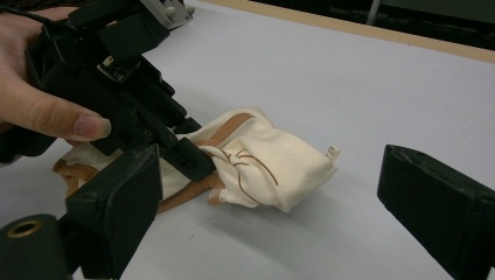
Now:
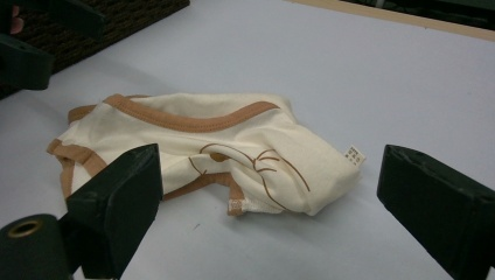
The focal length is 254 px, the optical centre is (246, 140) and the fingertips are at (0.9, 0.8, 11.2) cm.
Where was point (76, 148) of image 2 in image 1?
[79, 167]
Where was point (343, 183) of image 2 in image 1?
[314, 175]
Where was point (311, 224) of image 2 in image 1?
[287, 221]
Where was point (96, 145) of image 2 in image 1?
[98, 163]
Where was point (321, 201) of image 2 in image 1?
[291, 194]
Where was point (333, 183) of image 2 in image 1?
[302, 176]
